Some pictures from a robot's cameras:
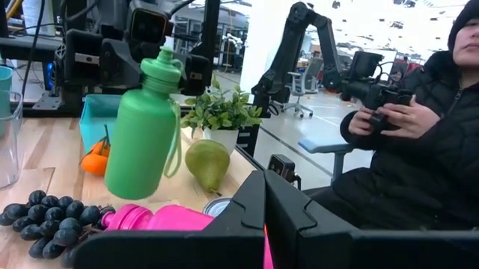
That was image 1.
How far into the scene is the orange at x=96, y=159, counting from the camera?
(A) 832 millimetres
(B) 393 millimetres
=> (B)
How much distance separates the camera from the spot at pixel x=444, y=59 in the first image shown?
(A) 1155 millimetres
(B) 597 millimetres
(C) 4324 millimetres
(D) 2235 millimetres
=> (B)
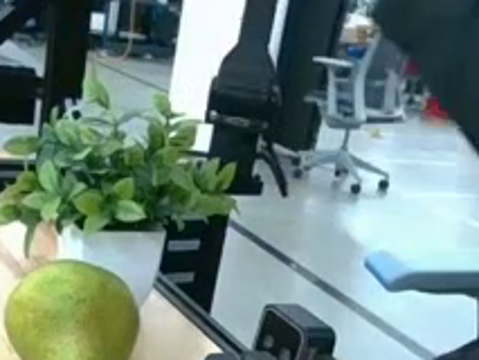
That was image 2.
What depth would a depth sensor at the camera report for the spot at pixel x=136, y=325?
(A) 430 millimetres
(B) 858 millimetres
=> (A)
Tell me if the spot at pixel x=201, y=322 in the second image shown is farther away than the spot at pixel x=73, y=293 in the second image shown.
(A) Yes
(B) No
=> (A)
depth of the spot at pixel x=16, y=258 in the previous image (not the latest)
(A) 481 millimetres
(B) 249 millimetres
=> (B)
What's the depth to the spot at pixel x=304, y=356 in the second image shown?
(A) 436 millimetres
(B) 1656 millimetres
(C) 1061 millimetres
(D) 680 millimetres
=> (A)
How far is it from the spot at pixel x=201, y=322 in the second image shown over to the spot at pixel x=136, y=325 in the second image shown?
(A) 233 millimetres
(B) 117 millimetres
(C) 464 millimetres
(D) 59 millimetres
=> (B)
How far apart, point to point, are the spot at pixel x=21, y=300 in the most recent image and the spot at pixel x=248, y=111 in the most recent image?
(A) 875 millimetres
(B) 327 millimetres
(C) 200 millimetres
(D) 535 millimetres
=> (D)
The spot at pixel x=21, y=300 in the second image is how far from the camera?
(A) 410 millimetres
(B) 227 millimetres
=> (A)
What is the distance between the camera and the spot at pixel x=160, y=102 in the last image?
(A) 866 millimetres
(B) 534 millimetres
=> (B)
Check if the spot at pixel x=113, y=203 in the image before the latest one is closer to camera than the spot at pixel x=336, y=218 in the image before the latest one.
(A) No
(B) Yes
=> (A)
